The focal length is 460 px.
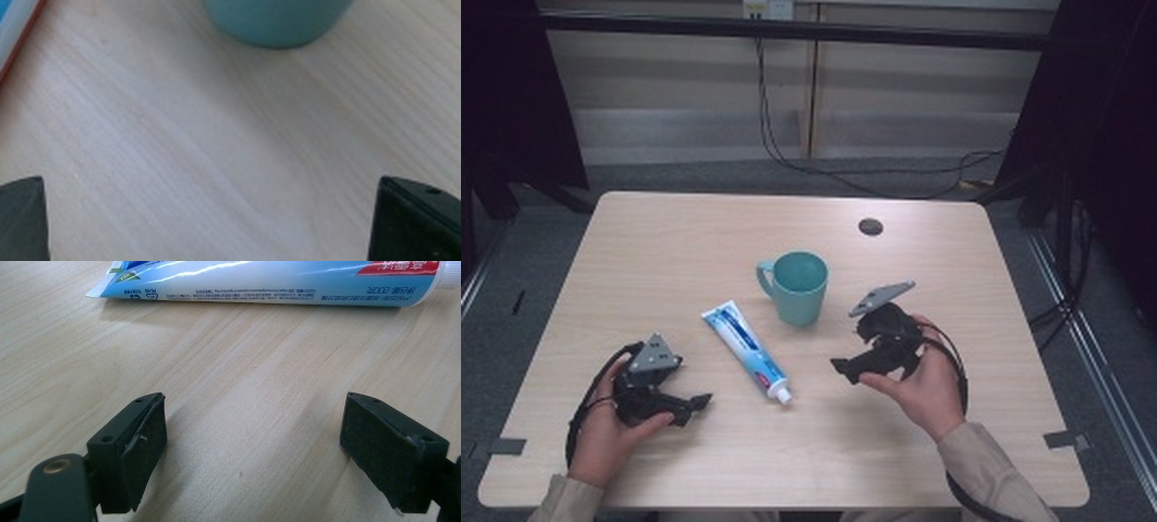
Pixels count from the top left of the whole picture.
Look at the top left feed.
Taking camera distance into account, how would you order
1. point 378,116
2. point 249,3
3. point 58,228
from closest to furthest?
1. point 58,228
2. point 249,3
3. point 378,116

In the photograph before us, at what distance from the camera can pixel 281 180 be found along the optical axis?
18.2 centimetres

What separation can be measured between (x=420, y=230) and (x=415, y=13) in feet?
0.539

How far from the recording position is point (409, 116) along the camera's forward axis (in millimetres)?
203

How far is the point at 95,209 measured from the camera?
0.543 ft

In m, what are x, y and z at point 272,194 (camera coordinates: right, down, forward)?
(0.016, 0.025, 0.179)

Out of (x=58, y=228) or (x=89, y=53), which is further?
(x=89, y=53)

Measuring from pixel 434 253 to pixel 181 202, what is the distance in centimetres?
10.5

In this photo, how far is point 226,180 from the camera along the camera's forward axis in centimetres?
17.9

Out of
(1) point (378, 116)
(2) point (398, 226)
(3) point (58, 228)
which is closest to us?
(2) point (398, 226)

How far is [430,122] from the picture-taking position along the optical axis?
0.203 m

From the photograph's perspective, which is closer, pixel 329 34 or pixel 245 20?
pixel 245 20

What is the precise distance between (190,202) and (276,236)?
3.5 cm

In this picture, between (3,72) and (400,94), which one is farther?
(400,94)

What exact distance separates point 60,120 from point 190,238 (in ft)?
0.231

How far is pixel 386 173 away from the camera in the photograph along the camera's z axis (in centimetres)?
19.0

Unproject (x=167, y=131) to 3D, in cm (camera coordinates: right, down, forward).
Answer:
(-2.6, 0.1, 18.3)

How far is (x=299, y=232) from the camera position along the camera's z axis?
0.573 feet

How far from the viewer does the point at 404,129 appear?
0.658 ft

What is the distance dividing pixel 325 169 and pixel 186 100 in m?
0.062

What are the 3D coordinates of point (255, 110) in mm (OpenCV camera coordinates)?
(10, -8, 193)

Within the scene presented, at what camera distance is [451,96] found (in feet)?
0.690

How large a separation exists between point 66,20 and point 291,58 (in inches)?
3.91
